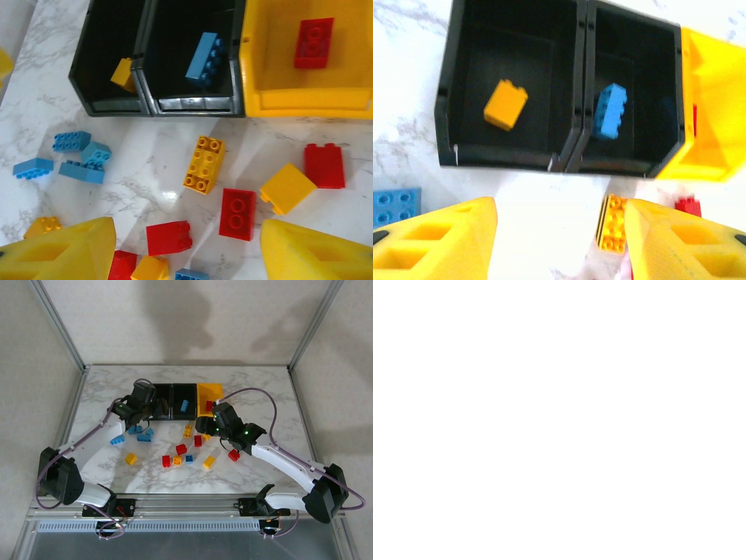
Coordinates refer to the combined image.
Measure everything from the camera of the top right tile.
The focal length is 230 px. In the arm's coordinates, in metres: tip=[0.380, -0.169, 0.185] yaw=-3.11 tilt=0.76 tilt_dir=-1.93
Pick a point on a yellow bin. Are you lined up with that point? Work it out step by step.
Yellow bin: pixel (714, 117)
Spot straight below the gripper: (509, 190)
Offset right in the picture: about 0.284 m
Offset up in the picture: about 0.104 m
Picture right, in the arm's axes = (cos(yaw), sin(yaw)) = (cos(-3.11), sin(-3.11)) = (-1.000, -0.032)
Picture up, in the arm's axes = (-sin(yaw), cos(yaw)) = (0.032, -1.000)
Move = offset right * picture right + offset up * picture up = 0.284 * (-1.000, -0.032) + 0.104 * (0.032, -1.000) = (-0.281, -0.113) m
New position = tip + move = (0.380, -0.169) + (-0.281, -0.113) = (0.099, -0.282) m
Distance to move = sqrt((-0.281)^2 + (-0.113)^2) = 0.303 m
Lined up (within 0.02 m)? 0.303 >= 0.02, so no
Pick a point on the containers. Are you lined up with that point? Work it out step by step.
Containers: pixel (574, 87)
Spot straight below the gripper: (509, 190)
Offset right in the picture: about 0.044 m
Offset up in the picture: about 0.096 m
Picture right, in the arm's axes = (cos(yaw), sin(yaw)) = (cos(-3.11), sin(-3.11)) = (-1.000, -0.032)
Picture up, in the arm's axes = (-sin(yaw), cos(yaw)) = (0.032, -1.000)
Move = offset right * picture right + offset up * picture up = 0.044 * (-1.000, -0.032) + 0.096 * (0.032, -1.000) = (-0.041, -0.097) m
New position = tip + move = (0.380, -0.169) + (-0.041, -0.097) = (0.339, -0.266) m
Distance to move = sqrt((-0.041)^2 + (-0.097)^2) = 0.105 m
Lined up (within 0.02 m)? 0.105 >= 0.02, so no
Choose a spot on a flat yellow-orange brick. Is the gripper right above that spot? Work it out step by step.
Flat yellow-orange brick: pixel (613, 230)
Spot straight below the gripper: (509, 190)
Offset right in the picture: about 0.118 m
Offset up in the picture: about -0.046 m
Picture right, in the arm's axes = (cos(yaw), sin(yaw)) = (cos(-3.11), sin(-3.11)) = (-1.000, -0.032)
Picture up, in the arm's axes = (-sin(yaw), cos(yaw)) = (0.032, -1.000)
Move = offset right * picture right + offset up * picture up = 0.118 * (-1.000, -0.032) + (-0.046) * (0.032, -1.000) = (-0.119, 0.042) m
New position = tip + move = (0.380, -0.169) + (-0.119, 0.042) = (0.261, -0.127) m
Distance to move = sqrt((-0.119)^2 + 0.042^2) = 0.126 m
Lined up (within 0.02 m)? 0.126 >= 0.02, so no
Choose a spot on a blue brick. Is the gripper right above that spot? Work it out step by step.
Blue brick: pixel (395, 204)
Spot straight below the gripper: (509, 190)
Offset right in the picture: about -0.103 m
Offset up in the picture: about -0.012 m
Picture right, in the arm's axes = (cos(yaw), sin(yaw)) = (cos(-3.11), sin(-3.11)) = (-1.000, -0.032)
Picture up, in the arm's axes = (-sin(yaw), cos(yaw)) = (0.032, -1.000)
Move = offset right * picture right + offset up * picture up = -0.103 * (-1.000, -0.032) + (-0.012) * (0.032, -1.000) = (0.103, 0.015) m
New position = tip + move = (0.380, -0.169) + (0.103, 0.015) = (0.483, -0.154) m
Distance to move = sqrt(0.103^2 + 0.015^2) = 0.104 m
Lined up (within 0.02 m)? 0.104 >= 0.02, so no
